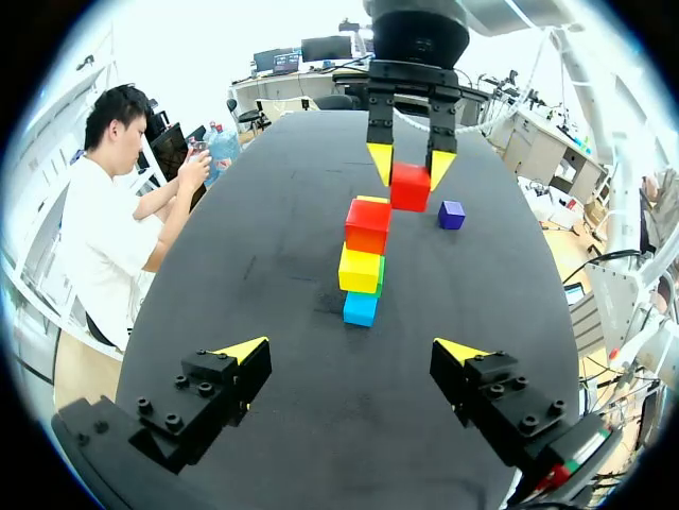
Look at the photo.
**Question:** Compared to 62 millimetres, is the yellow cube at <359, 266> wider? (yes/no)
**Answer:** no

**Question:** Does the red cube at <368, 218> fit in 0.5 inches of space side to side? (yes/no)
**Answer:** no

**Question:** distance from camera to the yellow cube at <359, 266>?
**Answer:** 0.171 metres.

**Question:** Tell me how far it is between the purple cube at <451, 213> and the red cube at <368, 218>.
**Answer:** roughly 0.187 metres

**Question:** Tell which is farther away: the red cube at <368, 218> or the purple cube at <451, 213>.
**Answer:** The purple cube is the more distant one.

